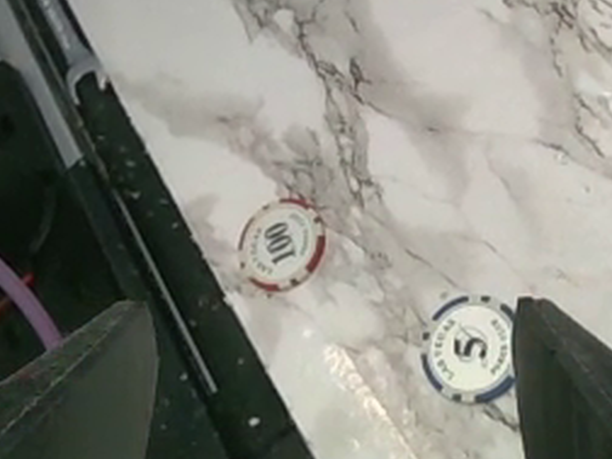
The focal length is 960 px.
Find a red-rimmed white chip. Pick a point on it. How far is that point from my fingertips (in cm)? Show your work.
Where the fingertips would meet: pixel (331, 326), depth ≈ 14.9 cm
Red-rimmed white chip: pixel (285, 231), depth ≈ 40.1 cm
Ahead = object depth - fingertip depth = 40.1 - 14.9 = 25.2 cm
Right of the fingertips ≈ -3.0 cm
Down from the fingertips ≈ -0.6 cm
Distance = sqrt(ahead^2 + right^2 + down^2) = sqrt(25.2^2 + (-3.0)^2 + (-0.6)^2) = 25.4 cm
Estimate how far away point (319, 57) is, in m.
0.430
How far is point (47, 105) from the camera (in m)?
0.498
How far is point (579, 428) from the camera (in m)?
0.098
